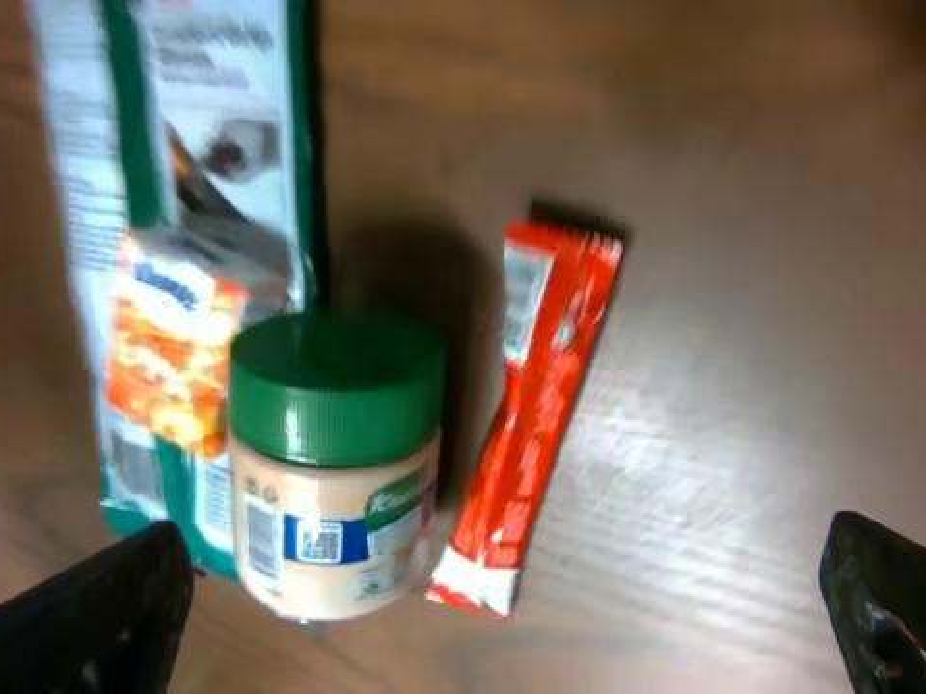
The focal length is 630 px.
Approaching the green packet at (201, 174) to sweep it apart from the red sachet at (531, 417): come at it from the left or right, in camera terms?
=> right
Between the red sachet at (531, 417) and the green packet at (201, 174), which has the larger pixel column number, counting from the image's left edge: the red sachet at (531, 417) or the green packet at (201, 174)?
=> the red sachet
Which of the green packet at (201, 174) or the red sachet at (531, 417) survives longer if the picture is cropped upward from its bottom?
=> the green packet
Printing this photo line by line beginning at the top, would the green packet at (201, 174) start printing later than the green-lid jar?
=> no
